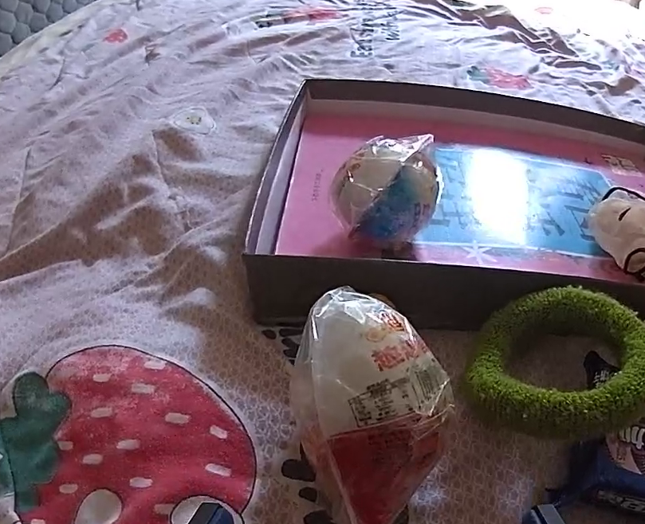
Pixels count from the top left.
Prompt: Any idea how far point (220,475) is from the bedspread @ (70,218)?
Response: 196 mm.

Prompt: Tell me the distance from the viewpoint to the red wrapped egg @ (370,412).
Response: 135 mm.

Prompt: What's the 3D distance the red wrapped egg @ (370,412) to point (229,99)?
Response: 325 mm.

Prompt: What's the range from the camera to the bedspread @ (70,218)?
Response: 275 mm.

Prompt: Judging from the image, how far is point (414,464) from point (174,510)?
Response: 83 mm.

